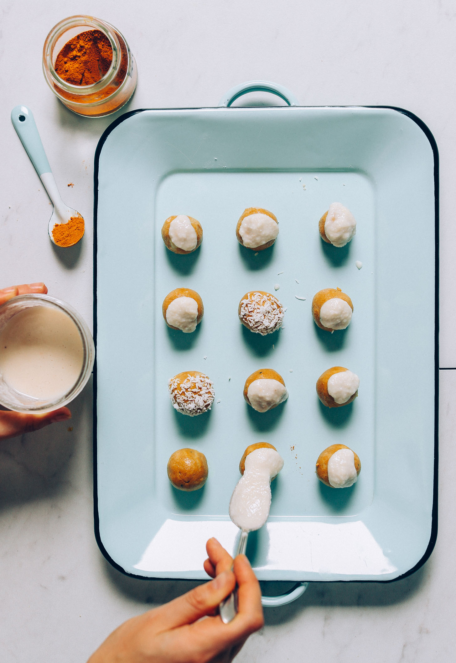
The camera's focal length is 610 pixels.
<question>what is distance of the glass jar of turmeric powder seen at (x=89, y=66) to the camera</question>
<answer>Approximately 45.2 cm.</answer>
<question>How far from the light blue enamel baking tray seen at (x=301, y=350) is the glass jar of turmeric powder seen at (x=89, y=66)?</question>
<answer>About 26.5 cm.</answer>
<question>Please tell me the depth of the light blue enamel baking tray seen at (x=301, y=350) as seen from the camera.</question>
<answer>The depth is 47.3 cm.</answer>
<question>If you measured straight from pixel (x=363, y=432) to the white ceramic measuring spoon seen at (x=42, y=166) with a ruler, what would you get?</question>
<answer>Roughly 32.2 cm.</answer>
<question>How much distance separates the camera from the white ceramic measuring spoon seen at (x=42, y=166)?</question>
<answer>Somewhere near 47.2 cm.</answer>
